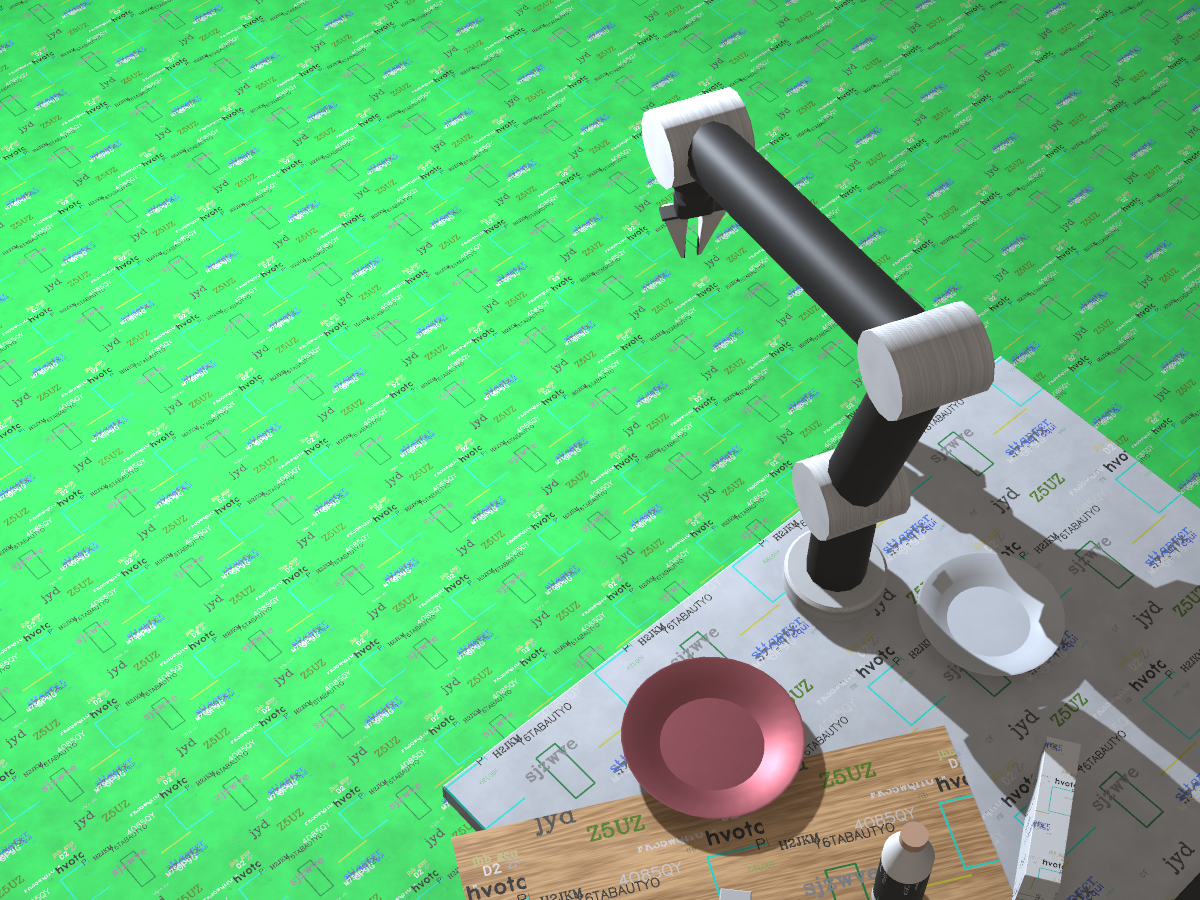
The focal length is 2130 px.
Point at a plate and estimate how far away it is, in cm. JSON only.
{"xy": [713, 737], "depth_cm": 249.2}
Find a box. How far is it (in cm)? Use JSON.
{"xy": [1047, 821], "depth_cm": 232.9}
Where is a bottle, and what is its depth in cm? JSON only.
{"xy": [904, 865], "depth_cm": 227.1}
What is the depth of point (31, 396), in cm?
387.2
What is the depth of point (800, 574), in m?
2.596
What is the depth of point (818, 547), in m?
2.533
